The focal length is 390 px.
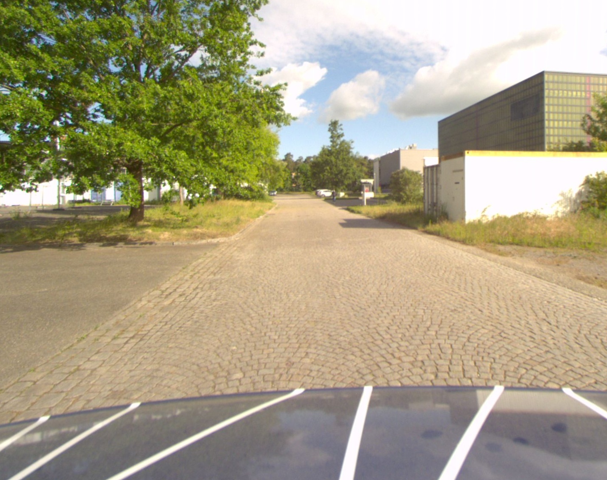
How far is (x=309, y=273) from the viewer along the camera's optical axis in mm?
8044

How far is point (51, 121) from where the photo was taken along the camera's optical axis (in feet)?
37.4

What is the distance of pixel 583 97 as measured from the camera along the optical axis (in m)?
25.7

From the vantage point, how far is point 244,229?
53.5 feet

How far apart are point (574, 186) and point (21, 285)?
15.8 meters

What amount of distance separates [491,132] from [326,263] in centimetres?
3304

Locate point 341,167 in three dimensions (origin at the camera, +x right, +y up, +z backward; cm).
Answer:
(677, 1227, -6442)

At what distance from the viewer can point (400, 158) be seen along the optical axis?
68.8 metres

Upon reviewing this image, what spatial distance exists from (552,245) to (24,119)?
12915 mm

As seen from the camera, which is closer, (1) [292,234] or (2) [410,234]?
(2) [410,234]

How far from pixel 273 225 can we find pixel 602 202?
45.5 ft

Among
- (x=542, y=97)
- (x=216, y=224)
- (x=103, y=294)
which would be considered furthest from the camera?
(x=542, y=97)

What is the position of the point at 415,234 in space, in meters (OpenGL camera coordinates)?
(3.97, 0.17, -13.12)

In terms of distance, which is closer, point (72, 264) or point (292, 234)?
point (72, 264)

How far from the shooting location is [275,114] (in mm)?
13374

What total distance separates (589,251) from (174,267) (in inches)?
380

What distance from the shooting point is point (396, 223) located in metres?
17.3

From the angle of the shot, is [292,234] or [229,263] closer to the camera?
[229,263]

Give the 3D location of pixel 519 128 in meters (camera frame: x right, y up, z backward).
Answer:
(18.50, 9.37, -29.70)

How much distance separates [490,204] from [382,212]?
8210 mm

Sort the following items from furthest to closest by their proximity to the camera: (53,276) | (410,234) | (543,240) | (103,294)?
(410,234) → (543,240) → (53,276) → (103,294)

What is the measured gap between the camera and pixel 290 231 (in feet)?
52.5

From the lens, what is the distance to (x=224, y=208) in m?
23.3
